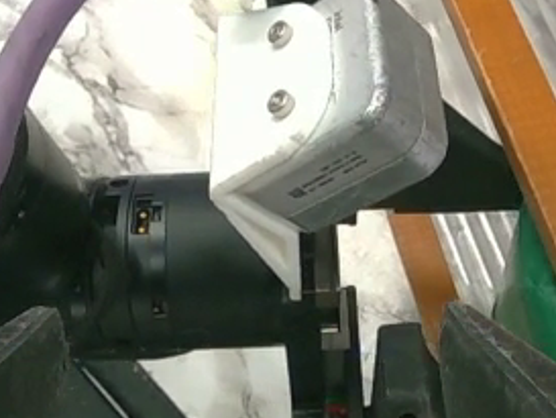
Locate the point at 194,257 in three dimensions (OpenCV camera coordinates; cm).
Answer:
(-2.4, 1.4, 22.8)

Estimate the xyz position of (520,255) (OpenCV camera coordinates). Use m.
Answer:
(0.082, 0.016, 0.271)

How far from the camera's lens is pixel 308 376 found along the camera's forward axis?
0.804 feet

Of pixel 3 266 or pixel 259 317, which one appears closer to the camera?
pixel 3 266

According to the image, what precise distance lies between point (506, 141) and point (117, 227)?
12.5cm

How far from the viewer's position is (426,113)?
0.161 metres

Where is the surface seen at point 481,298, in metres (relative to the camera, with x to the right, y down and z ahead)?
(0.100, 0.044, 0.394)

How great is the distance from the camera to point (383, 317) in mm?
403

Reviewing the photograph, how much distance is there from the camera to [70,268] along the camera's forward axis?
21.0 cm

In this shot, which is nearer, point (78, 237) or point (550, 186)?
point (78, 237)

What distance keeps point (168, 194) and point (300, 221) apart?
0.069m

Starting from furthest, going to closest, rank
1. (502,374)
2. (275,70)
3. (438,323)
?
1. (438,323)
2. (275,70)
3. (502,374)

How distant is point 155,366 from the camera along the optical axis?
0.422 meters

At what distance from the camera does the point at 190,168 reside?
465mm

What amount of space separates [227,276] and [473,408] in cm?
11.5

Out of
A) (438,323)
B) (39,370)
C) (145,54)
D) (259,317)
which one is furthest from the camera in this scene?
(145,54)

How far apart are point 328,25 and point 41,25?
0.059 metres

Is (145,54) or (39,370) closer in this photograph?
(39,370)

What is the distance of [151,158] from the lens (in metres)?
0.476

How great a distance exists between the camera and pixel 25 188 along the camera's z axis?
171 millimetres

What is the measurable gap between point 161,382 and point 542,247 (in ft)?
0.752

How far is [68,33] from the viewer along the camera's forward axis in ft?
1.743
